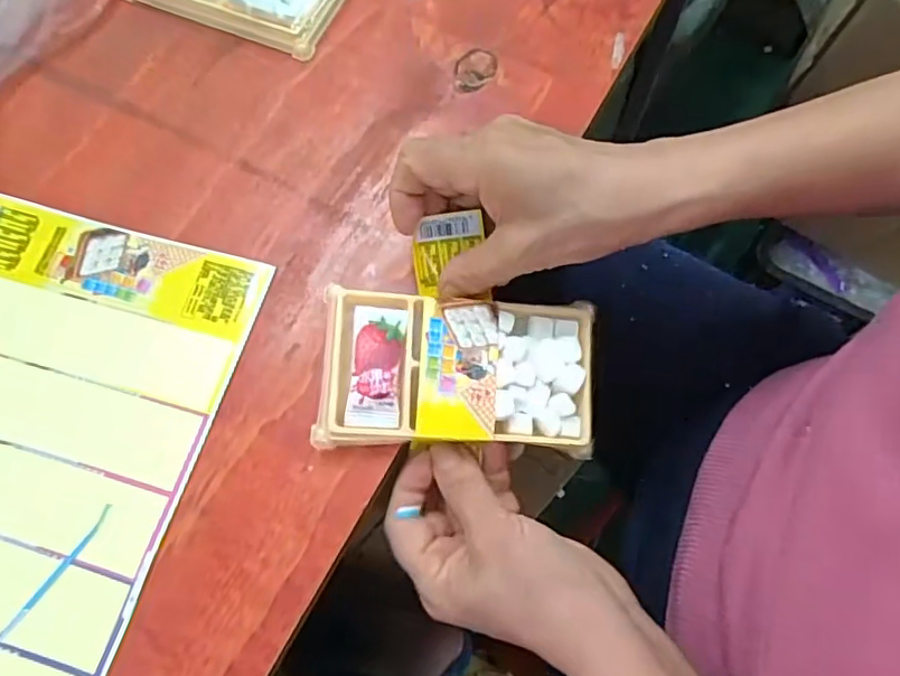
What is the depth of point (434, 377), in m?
0.293
